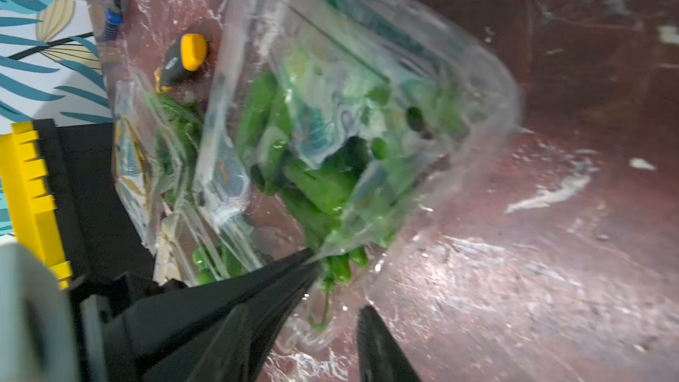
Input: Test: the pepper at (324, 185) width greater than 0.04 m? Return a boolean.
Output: False
